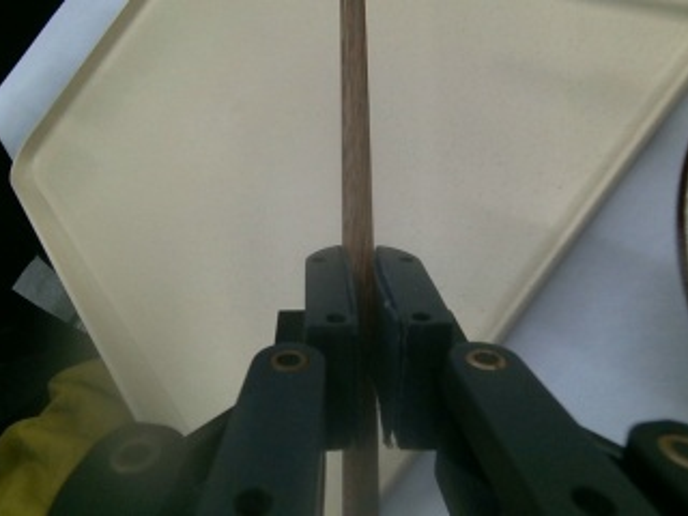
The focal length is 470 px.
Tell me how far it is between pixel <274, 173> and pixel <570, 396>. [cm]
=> 14.9
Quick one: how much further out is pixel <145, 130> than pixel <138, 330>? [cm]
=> 6.9
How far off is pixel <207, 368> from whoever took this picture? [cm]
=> 19.3
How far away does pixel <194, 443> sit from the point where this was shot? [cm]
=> 6.1
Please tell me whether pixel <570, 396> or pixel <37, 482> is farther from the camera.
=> pixel <37, 482>
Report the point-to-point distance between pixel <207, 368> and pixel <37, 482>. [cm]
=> 15.6
